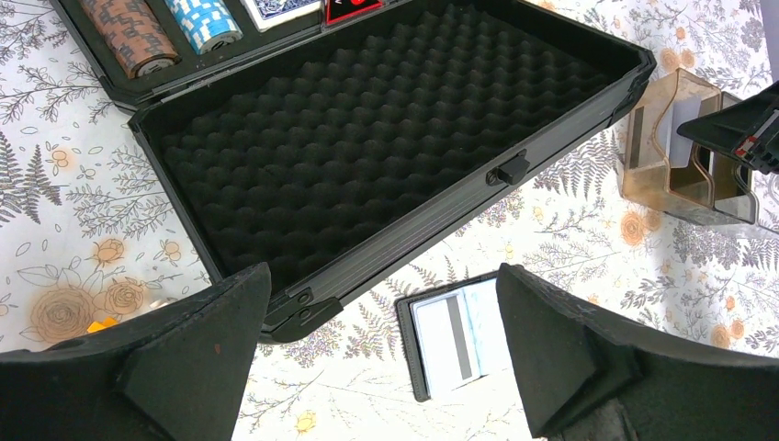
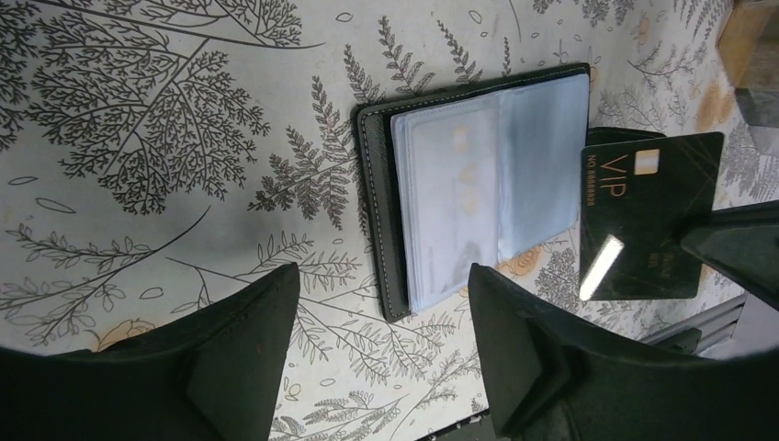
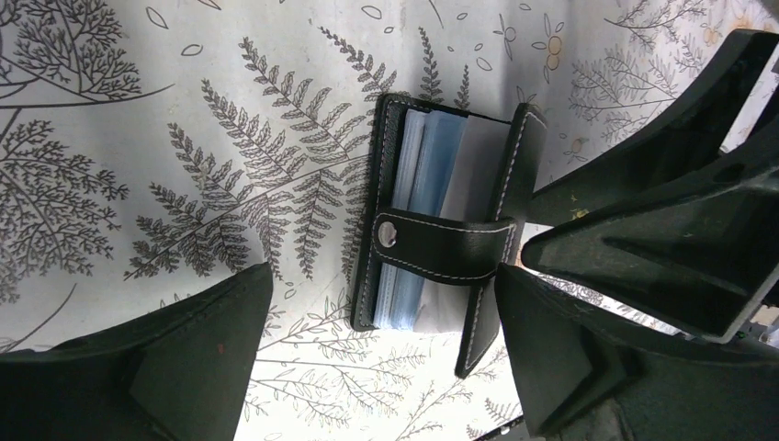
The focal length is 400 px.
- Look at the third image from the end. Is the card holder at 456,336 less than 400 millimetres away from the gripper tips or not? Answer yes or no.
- Yes
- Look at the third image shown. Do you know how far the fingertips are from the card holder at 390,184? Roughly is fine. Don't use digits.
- Forty millimetres
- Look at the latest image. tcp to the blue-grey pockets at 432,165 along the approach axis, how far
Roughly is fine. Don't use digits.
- Forty-two millimetres
